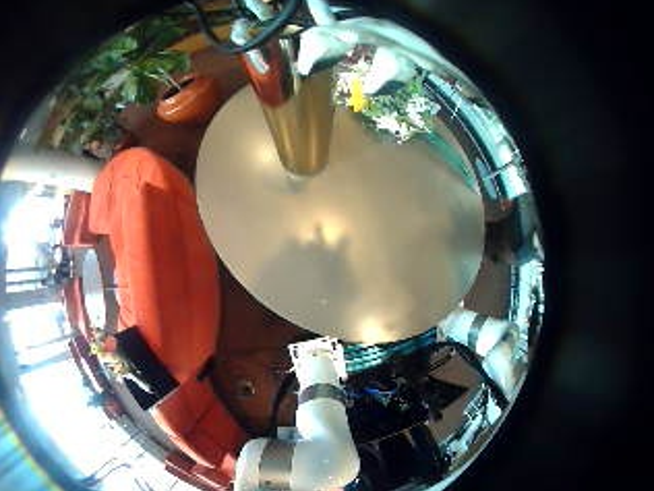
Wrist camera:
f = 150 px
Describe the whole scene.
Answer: A fisheye view looks down on a room with a large round table, red-orange seating along one side and a leafy potted plant near the top. White robot arm parts and dark equipment are at the bottom, and white flowers are near the table's upper edge. Bright light comes in from the left, and the area outside the round view is black.
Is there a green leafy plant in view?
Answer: Yes, there is.
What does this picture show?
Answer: It shows a wide fisheye view of a room with a round table, red-orange seating, plants and white robot arm parts.
At what distance from the camera does the point at (201, 282) appear (centimetres)? Leave out the unit.
Answer: 68.5
